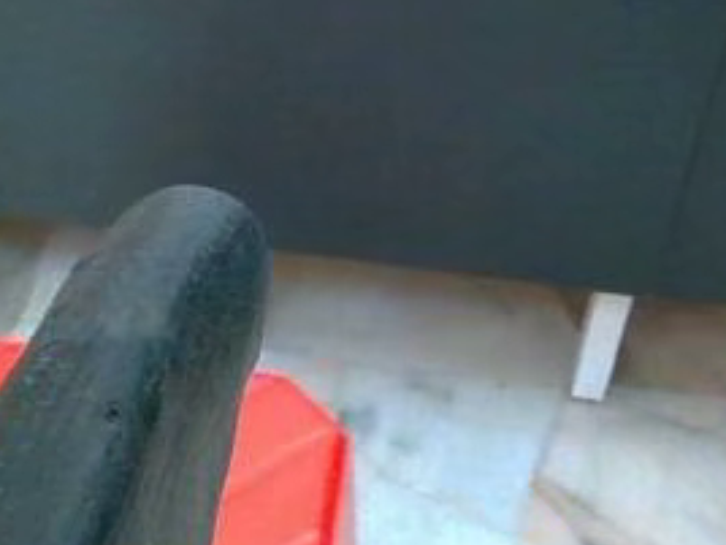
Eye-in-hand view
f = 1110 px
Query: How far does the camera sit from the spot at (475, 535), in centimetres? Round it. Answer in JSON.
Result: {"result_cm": 105}
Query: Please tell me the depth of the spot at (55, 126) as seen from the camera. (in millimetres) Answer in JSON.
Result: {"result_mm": 952}
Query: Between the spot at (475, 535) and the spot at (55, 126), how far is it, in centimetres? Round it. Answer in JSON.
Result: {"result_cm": 53}
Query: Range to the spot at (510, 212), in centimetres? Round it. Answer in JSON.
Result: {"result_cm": 96}
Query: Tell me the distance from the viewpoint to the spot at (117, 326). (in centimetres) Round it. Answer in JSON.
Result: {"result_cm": 8}
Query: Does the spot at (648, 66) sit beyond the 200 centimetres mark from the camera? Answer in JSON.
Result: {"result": false}
